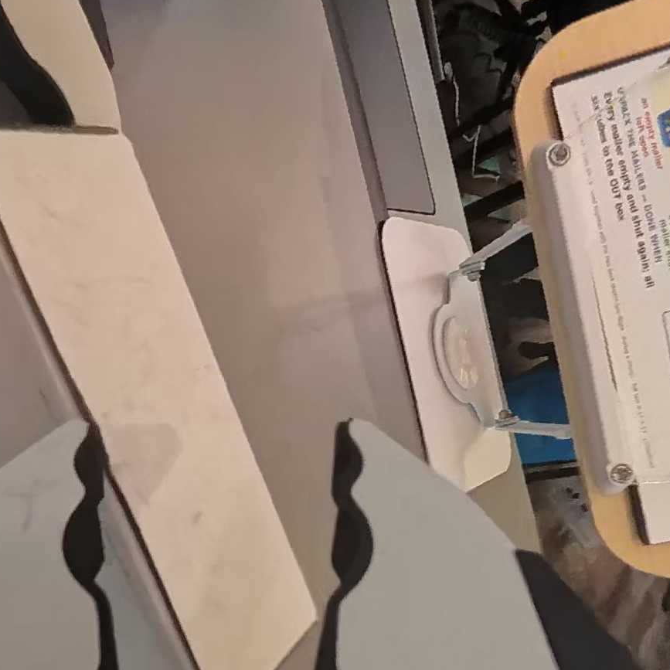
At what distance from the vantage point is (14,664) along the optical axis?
6.0 cm

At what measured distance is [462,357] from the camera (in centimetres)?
56.2

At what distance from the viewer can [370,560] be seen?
0.087 metres

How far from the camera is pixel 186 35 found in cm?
38.5

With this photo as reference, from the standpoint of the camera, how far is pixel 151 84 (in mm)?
349

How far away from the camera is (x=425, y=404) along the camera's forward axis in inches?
19.77

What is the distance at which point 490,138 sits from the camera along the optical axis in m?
2.755

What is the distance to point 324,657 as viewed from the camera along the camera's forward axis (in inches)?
2.72

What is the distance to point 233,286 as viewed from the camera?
0.358m
